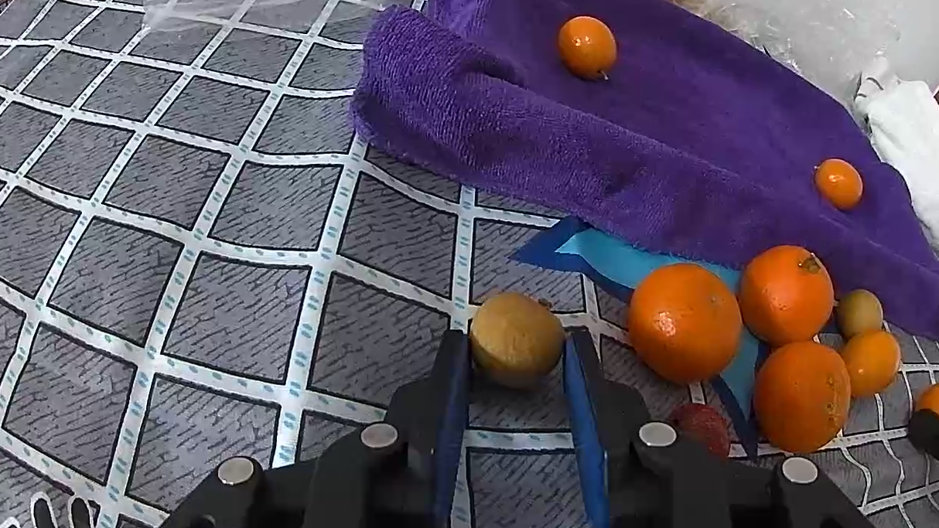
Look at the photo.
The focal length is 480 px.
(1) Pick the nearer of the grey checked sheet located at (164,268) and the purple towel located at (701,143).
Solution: the grey checked sheet
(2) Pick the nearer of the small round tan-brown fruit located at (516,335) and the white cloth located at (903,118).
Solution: the small round tan-brown fruit
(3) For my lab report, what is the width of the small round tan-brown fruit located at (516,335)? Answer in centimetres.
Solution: around 2.4 centimetres
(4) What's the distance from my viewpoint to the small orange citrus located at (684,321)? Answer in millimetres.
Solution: around 134 millimetres
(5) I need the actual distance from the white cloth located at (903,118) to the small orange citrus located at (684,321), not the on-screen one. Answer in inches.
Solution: around 17.0 inches
